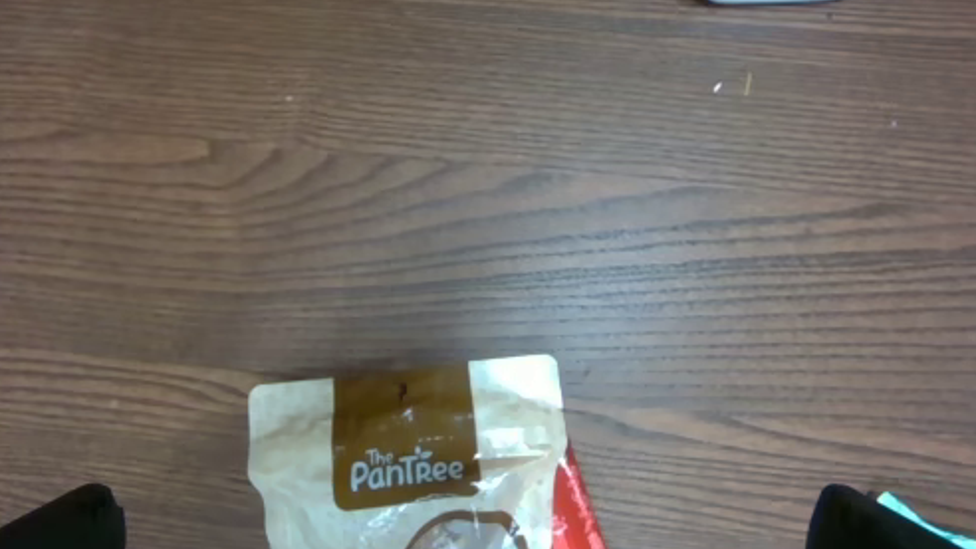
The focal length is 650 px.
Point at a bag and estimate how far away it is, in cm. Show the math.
Pixel: (417, 492)
Opposite edges: (264, 503), (550, 503)
Size in the image = 550 − 264 = 286 px
True size ≈ 14.1 cm
Depth = focal length × true size / size in the image = 650 × 14.1 / 286 = 32.0 cm
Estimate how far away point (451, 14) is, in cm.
36.0
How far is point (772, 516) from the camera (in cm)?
32.8
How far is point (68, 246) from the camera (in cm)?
35.0
